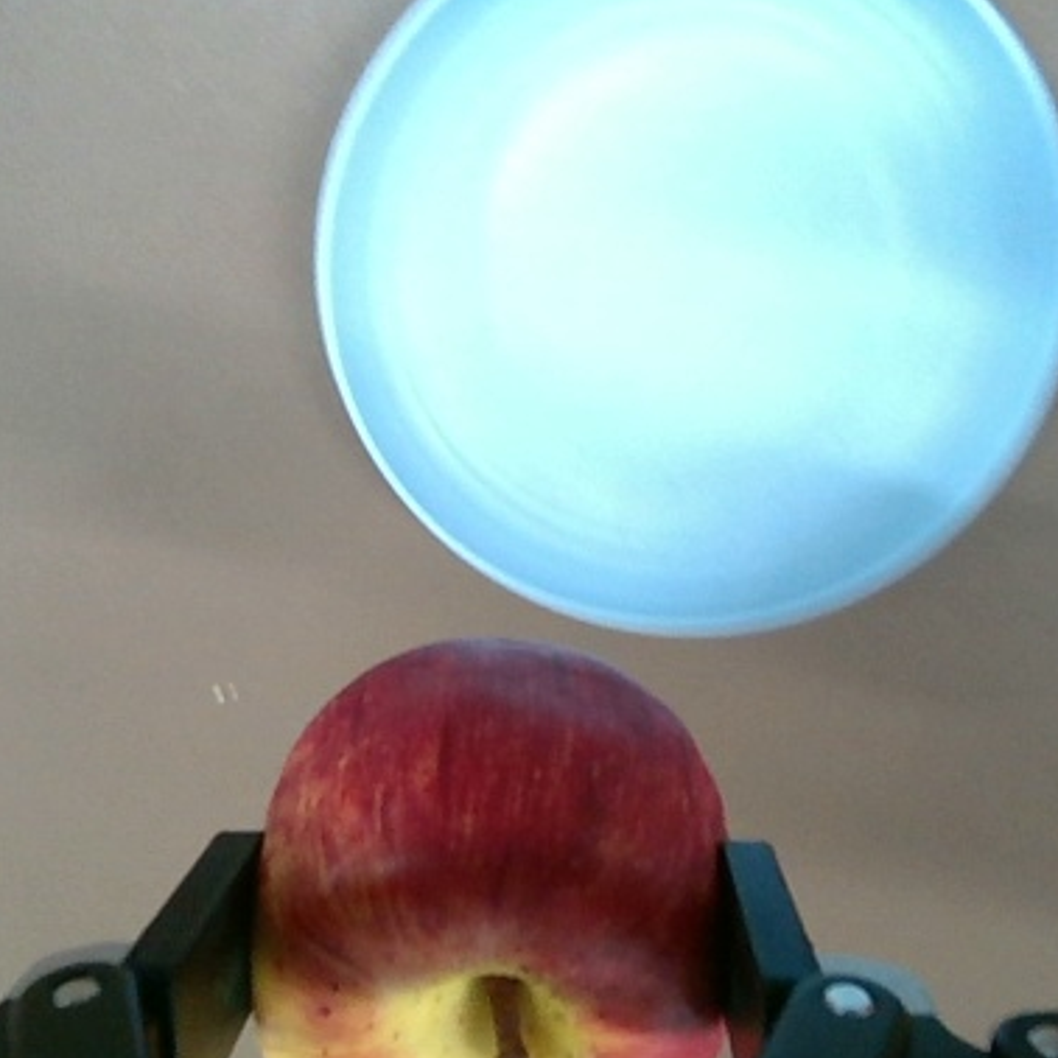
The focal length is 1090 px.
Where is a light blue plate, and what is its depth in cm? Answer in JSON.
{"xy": [698, 244], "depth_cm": 30.0}
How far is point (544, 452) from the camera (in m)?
0.33
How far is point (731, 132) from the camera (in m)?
0.29
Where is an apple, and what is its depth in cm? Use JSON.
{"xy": [485, 967], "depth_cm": 13.0}
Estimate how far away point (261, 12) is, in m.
0.29
